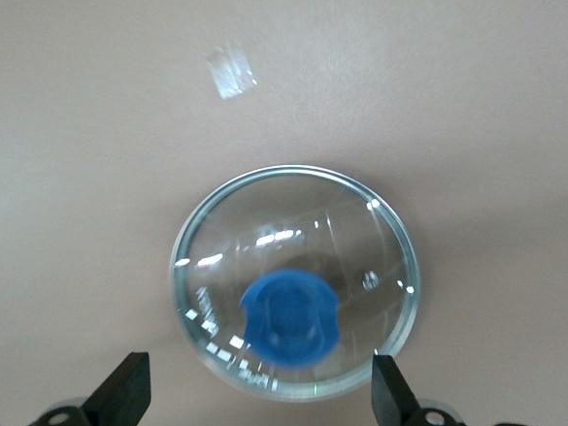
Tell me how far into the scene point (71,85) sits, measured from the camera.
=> 24.5cm
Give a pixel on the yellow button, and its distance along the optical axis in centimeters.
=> I don't see any yellow button in this image.
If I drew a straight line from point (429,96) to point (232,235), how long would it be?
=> 15.4cm
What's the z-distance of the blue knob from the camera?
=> 21.6cm
